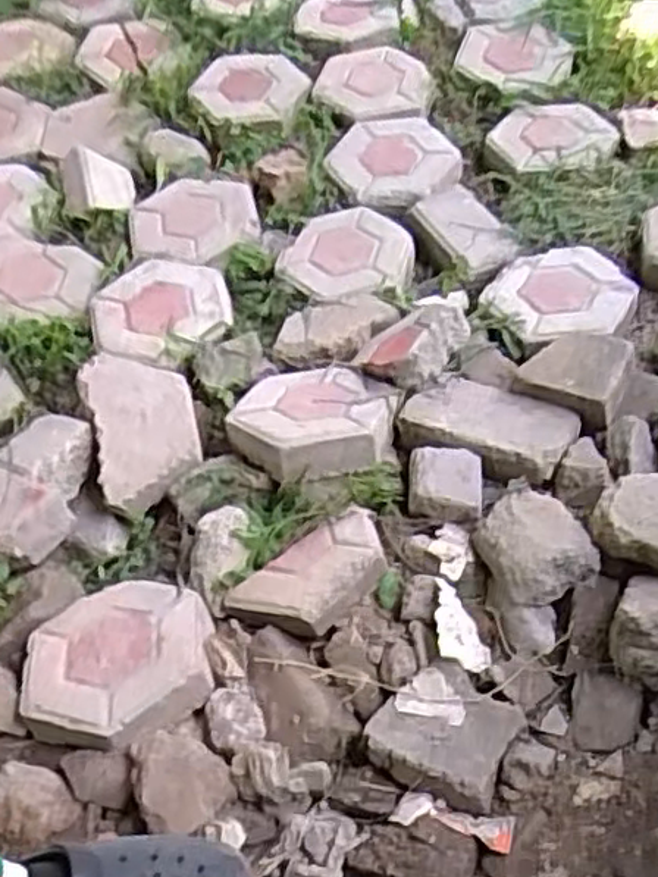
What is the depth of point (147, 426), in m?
1.155
